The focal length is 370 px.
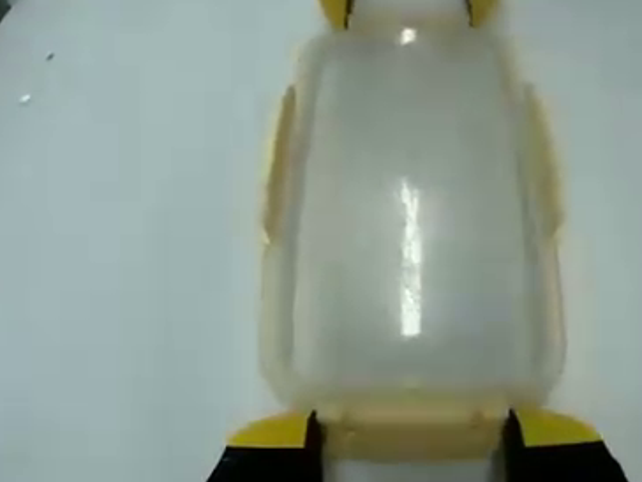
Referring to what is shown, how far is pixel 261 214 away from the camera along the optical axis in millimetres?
158

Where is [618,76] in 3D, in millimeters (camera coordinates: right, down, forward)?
(157, -93, 142)

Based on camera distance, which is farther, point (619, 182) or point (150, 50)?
point (150, 50)

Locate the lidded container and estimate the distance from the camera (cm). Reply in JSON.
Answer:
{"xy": [408, 246], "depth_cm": 13.3}

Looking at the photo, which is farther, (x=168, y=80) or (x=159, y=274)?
(x=168, y=80)

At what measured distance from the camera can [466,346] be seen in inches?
4.64

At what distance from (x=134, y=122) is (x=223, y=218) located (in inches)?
4.11

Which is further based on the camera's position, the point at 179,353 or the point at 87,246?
the point at 87,246

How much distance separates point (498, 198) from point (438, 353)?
2.46 inches

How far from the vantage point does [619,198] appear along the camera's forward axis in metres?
0.125

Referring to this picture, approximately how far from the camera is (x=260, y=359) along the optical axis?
142 millimetres

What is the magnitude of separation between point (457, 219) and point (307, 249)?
57mm

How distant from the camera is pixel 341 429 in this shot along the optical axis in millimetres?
114

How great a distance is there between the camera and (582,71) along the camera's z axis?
148 millimetres

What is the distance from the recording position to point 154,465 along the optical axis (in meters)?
0.139

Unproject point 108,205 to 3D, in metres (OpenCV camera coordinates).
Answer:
(-0.124, -0.019, 0.189)

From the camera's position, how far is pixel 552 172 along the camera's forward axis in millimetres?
130

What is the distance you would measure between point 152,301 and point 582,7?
0.988ft
